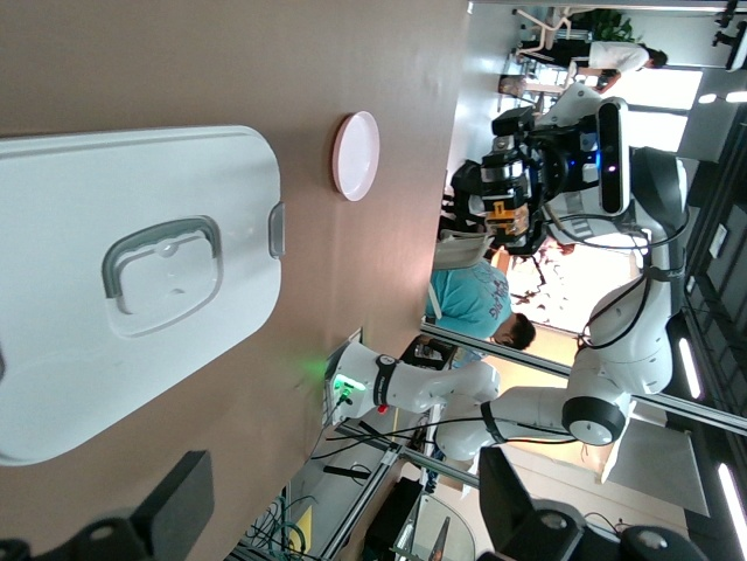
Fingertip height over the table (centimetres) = 41
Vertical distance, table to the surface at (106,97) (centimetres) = 0
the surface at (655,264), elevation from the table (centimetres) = 56
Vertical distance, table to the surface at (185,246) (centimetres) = 15
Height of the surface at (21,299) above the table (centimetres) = 15
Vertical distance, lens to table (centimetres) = 47
